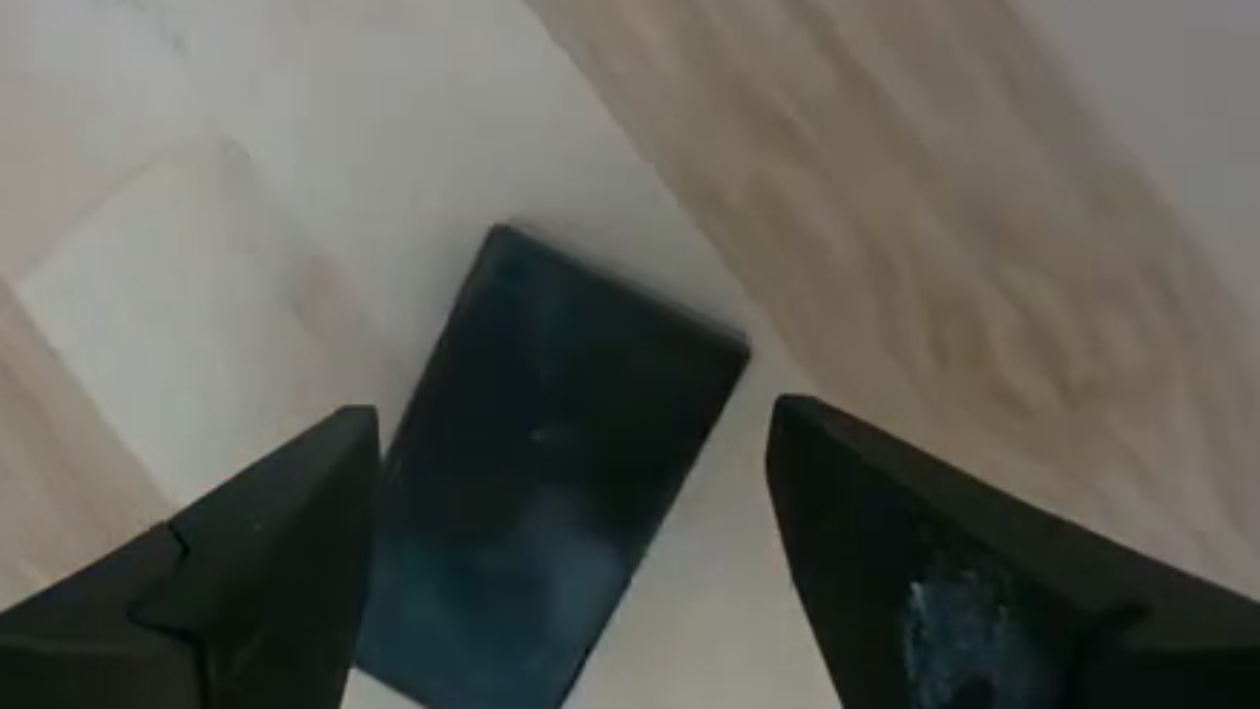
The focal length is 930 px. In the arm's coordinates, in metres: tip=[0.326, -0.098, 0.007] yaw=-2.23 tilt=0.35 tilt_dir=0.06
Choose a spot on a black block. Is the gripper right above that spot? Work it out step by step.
Black block: at (543, 483)
Spot straight below the gripper: (593, 424)
Error right in the image ≈ -0.006 m
Error up in the image ≈ -0.008 m
Image right, in the arm's axes = (cos(yaw), sin(yaw)) = (cos(-2.23), sin(-2.23)) = (-0.612, -0.790)
Image up, in the arm's axes = (-sin(yaw), cos(yaw)) = (0.790, -0.612)
Move = error right · image right + error up · image up = -0.006 · (-0.612, -0.790) + (-0.008) · (0.790, -0.612) = (-0.003, 0.010) m
Goal = tip + move = (0.326, -0.098) + (-0.003, 0.010) = (0.323, -0.088) m
Distance to move = √((-0.003)² + 0.010²) = 0.010 m
Lined up (within 0.02 m)? 0.010 < 0.02, so yes
